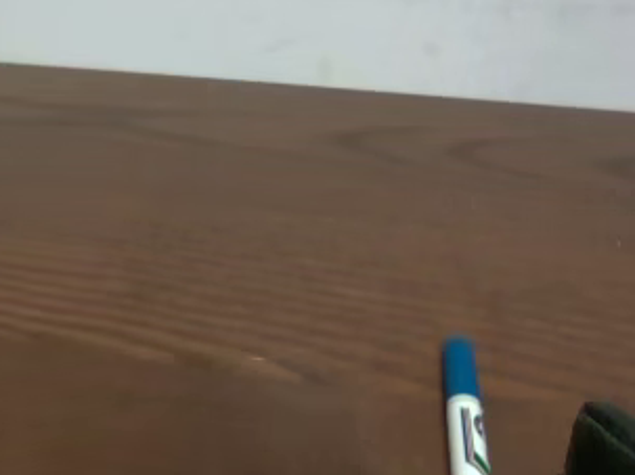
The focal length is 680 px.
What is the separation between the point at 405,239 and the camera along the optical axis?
433mm

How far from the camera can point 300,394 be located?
324 mm

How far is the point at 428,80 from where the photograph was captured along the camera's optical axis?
24.08 inches

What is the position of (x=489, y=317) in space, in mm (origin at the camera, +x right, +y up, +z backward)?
(90, -42, -378)

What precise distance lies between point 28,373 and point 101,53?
40.5cm

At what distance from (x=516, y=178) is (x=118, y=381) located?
1.040ft

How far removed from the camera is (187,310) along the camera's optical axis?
0.368 metres

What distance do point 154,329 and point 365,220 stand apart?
0.162 meters

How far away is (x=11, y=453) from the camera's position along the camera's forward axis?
286 millimetres

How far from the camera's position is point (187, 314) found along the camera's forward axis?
365mm

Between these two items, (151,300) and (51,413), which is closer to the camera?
(51,413)

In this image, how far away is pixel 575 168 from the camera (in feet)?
1.697

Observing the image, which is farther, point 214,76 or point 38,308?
point 214,76

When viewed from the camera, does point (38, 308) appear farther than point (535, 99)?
No

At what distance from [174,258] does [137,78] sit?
0.291m

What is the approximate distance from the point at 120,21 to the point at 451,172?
0.340 m

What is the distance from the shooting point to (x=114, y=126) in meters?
0.545

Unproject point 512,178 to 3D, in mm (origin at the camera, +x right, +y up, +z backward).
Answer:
(137, 43, -502)

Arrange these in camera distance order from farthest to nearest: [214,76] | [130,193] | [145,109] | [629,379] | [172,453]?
[214,76], [145,109], [130,193], [629,379], [172,453]

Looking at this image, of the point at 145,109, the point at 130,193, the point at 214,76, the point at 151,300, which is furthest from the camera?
the point at 214,76

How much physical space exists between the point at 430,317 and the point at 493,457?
8.9 centimetres

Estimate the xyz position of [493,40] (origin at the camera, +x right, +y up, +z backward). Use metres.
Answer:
(0.147, 0.167, -0.584)

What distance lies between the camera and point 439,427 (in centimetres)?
31.4
